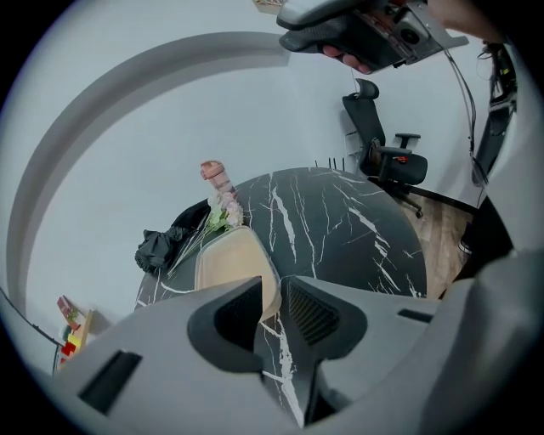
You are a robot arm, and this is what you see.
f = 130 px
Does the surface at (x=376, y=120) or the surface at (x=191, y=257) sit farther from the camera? the surface at (x=376, y=120)
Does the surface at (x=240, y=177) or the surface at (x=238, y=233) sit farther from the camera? the surface at (x=240, y=177)
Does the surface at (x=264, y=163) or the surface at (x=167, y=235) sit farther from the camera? the surface at (x=264, y=163)
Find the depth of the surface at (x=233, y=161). 63.2 cm
